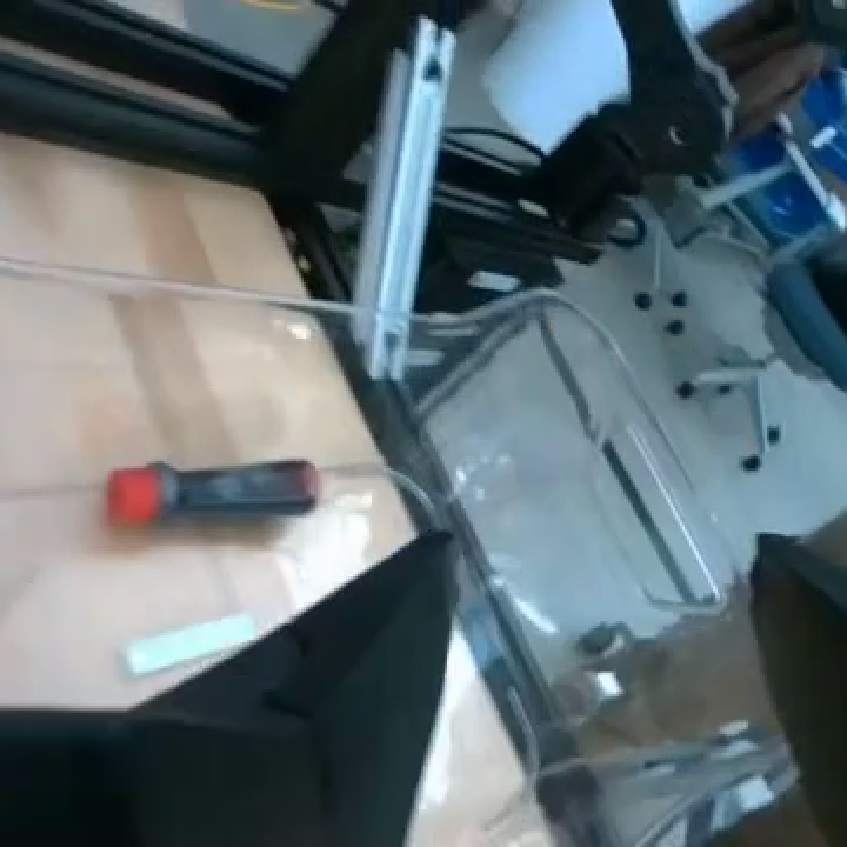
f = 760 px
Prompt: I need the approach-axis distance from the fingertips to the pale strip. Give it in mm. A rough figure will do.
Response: Something like 100 mm.

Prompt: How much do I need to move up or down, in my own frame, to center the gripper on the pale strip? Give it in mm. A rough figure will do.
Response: Shift 84 mm down to line up.

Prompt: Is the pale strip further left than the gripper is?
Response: Yes

